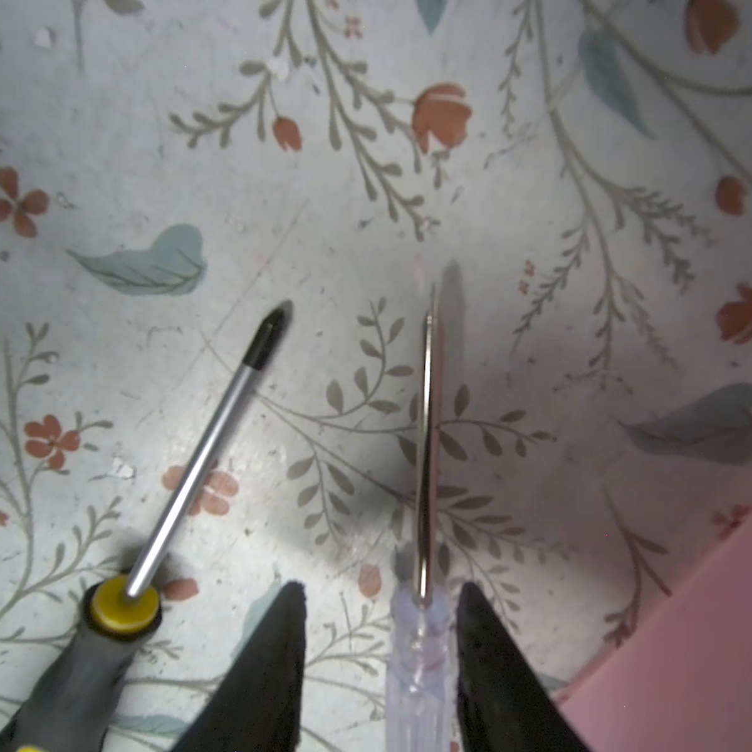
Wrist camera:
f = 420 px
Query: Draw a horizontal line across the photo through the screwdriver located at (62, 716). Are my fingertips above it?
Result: yes
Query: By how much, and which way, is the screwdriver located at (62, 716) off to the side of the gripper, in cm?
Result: 7.3 centimeters left
